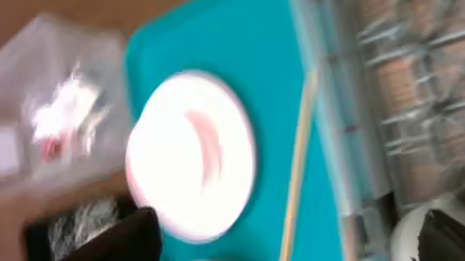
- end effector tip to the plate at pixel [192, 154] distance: 31.2 cm
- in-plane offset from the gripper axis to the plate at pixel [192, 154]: left: 10.3 cm, down: 14.9 cm
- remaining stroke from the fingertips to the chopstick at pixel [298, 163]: 23.6 cm
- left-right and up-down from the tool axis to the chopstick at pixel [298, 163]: right: 0.8 cm, down: 14.7 cm
